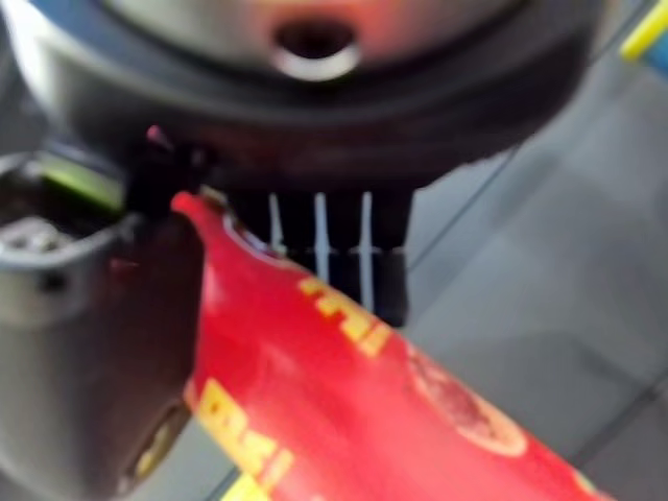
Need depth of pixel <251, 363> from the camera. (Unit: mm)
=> 82
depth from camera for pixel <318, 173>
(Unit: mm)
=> 69
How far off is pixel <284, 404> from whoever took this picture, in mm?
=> 77
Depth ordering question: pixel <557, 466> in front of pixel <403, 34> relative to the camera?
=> no
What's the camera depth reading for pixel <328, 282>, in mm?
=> 114
